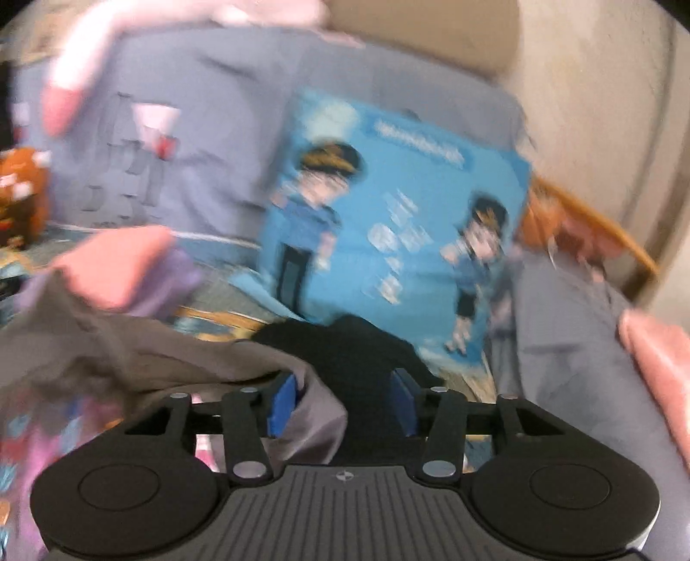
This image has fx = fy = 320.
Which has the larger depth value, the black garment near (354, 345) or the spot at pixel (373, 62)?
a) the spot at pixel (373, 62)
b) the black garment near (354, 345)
a
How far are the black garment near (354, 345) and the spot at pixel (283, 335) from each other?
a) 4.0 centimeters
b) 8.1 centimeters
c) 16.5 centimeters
b
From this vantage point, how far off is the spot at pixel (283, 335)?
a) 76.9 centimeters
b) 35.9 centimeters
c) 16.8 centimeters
b
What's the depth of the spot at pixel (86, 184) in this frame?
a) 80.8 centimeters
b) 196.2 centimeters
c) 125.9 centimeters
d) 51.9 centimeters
d
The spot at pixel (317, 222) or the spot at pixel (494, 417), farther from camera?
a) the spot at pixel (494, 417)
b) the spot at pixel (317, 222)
b
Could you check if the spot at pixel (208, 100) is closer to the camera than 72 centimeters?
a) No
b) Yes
b
